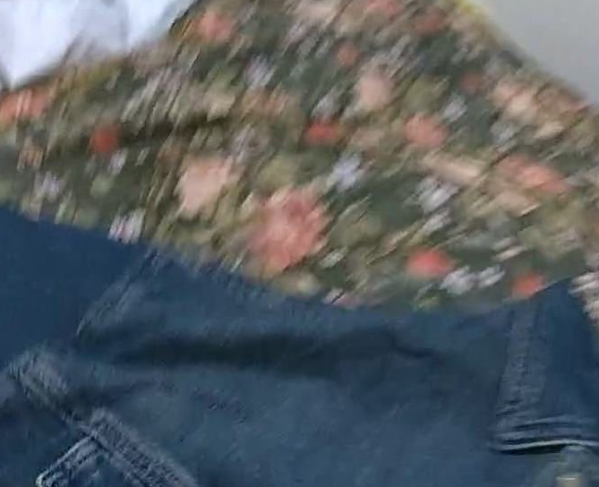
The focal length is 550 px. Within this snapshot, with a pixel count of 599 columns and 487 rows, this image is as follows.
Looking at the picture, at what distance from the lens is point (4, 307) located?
261 millimetres

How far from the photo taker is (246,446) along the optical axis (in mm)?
217

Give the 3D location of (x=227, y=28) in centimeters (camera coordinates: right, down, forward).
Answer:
(-7.6, -23.8, 56.5)

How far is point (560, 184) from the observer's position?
16.40 inches

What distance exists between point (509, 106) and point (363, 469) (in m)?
0.51

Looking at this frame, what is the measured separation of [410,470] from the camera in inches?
8.44

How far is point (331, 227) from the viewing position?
347 millimetres

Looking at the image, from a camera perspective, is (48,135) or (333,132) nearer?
(48,135)

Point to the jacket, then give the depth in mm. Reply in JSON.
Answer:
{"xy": [296, 432], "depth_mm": 225}

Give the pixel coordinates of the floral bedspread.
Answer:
(341, 146)

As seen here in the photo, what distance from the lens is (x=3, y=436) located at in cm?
20.5

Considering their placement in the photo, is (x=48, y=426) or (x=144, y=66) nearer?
(x=48, y=426)

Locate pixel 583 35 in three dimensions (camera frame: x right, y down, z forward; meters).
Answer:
(0.705, -0.564, 1.202)

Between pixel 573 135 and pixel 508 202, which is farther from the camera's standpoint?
pixel 573 135

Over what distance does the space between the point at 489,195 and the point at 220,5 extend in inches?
16.47

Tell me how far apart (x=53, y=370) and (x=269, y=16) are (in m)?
0.50

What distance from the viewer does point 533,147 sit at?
551 mm

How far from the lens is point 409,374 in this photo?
0.25 metres

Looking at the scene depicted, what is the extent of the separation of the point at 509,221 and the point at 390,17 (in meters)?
0.39
